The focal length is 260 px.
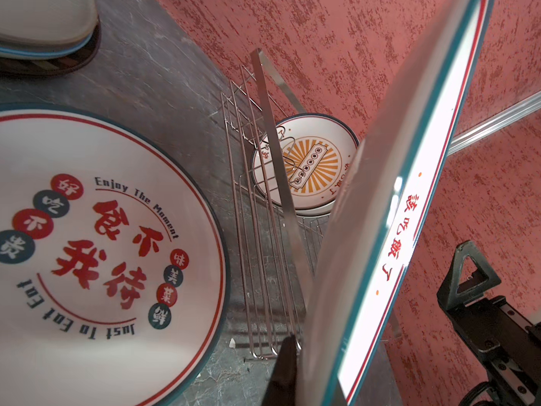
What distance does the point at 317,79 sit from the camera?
600mm

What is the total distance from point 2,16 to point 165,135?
5.79 inches

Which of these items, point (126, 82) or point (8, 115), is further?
point (126, 82)

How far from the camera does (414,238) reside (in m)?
0.14

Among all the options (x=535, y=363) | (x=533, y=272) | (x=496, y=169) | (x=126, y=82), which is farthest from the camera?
(x=496, y=169)

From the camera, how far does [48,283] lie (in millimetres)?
167

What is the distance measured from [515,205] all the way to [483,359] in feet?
2.28

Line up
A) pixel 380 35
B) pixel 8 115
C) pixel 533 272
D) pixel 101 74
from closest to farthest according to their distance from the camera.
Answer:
pixel 8 115 → pixel 101 74 → pixel 380 35 → pixel 533 272

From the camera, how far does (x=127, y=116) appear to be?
0.29m

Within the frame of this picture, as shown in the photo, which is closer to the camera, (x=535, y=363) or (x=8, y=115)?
(x=8, y=115)

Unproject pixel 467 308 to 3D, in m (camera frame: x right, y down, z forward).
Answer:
(0.217, 0.109, 0.260)

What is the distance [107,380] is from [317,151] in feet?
1.19

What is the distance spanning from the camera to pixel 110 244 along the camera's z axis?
20.3cm

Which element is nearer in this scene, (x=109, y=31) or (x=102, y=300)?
(x=102, y=300)

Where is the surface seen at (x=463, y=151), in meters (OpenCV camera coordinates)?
(0.666, -0.166, 0.811)

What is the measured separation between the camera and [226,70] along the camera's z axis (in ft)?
1.88

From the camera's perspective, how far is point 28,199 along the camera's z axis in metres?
0.18

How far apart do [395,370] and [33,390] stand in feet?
2.74

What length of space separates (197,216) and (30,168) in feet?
0.40

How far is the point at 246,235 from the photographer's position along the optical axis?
36.2 cm

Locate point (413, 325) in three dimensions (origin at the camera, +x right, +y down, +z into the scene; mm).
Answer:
(427, 341, 723)

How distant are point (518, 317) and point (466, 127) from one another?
2.525 ft

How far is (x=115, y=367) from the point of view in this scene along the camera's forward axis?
0.549ft
